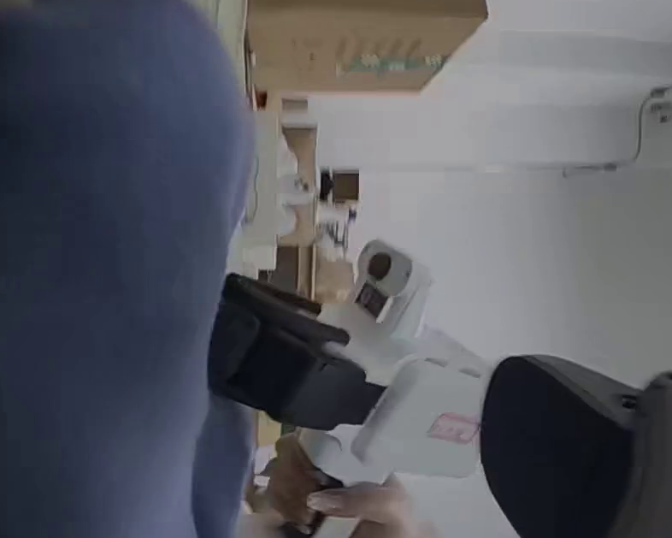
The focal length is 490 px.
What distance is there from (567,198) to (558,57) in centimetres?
131.0

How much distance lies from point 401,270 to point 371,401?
2.55 inches

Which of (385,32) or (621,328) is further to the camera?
(621,328)

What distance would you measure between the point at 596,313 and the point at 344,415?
391.3cm

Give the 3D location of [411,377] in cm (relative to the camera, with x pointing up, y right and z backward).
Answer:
(-5.2, 3.6, -23.0)

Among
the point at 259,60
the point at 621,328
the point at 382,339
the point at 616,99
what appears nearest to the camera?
the point at 382,339

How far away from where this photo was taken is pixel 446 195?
3.37 meters

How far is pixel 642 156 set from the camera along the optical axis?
11.165 ft

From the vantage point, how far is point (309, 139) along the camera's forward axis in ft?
6.60

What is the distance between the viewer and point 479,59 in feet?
8.28

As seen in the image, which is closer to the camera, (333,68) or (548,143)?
(333,68)

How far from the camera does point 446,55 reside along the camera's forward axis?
41.36 inches

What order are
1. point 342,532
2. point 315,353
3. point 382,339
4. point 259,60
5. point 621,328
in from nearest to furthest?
1. point 315,353
2. point 382,339
3. point 342,532
4. point 259,60
5. point 621,328

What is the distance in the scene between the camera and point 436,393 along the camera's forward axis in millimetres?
237

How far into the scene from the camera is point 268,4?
788 millimetres

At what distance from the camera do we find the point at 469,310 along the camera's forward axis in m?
3.43

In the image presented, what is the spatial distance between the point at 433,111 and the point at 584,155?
126.1cm

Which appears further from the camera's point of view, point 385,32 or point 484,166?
point 484,166

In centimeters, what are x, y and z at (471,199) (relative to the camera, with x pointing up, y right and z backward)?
(45.0, 96.7, -338.8)

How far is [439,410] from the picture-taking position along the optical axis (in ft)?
0.79

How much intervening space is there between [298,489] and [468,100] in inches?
127.82

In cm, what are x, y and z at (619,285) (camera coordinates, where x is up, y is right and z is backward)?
(-25.2, 226.0, -357.1)

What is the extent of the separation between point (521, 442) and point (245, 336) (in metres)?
0.14
